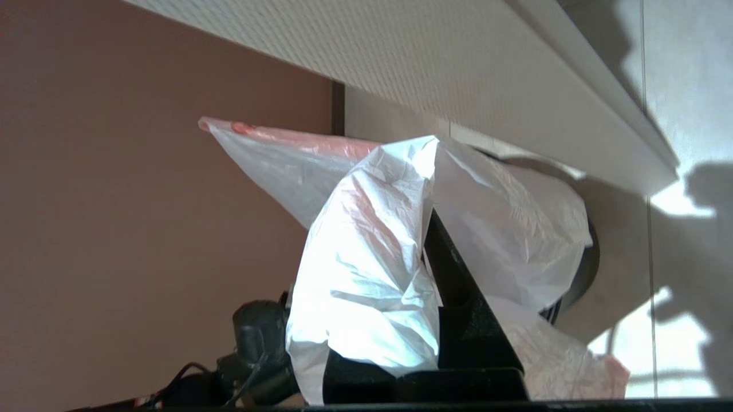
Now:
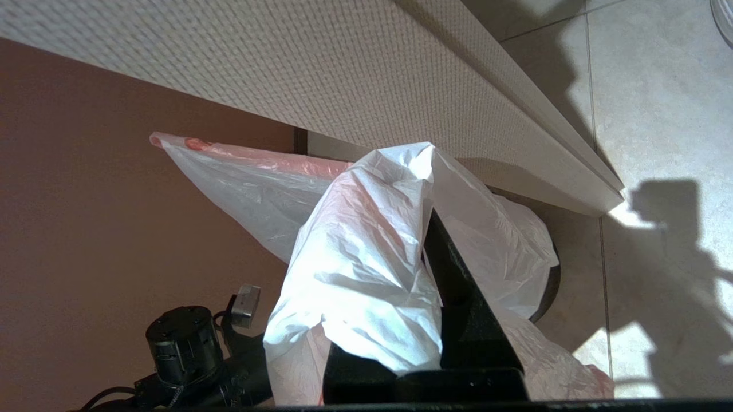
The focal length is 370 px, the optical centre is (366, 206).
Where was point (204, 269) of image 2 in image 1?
[247, 246]
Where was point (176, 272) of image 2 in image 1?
[222, 248]
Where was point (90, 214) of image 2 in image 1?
[145, 192]
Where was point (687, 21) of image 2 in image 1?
out of view
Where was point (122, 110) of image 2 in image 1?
[171, 93]
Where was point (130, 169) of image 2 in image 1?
[179, 150]
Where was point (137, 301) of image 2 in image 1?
[188, 274]
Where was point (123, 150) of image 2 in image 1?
[173, 132]
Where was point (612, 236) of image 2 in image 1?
[661, 218]
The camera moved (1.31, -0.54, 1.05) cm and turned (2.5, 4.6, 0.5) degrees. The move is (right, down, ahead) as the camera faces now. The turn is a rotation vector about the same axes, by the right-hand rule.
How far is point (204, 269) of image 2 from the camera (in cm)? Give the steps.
In image 1: (247, 246)
Lens distortion: small
Without the rotation = (247, 246) rotated by (-2.5, -4.6, -0.5) degrees = (213, 265)
Disparity in x = 213 - 204 = 9 px, too small to triangulate
Depth ≈ 68.5 cm
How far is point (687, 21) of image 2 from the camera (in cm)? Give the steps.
In image 1: out of view, so can't triangulate
Depth ≈ 44.3 cm
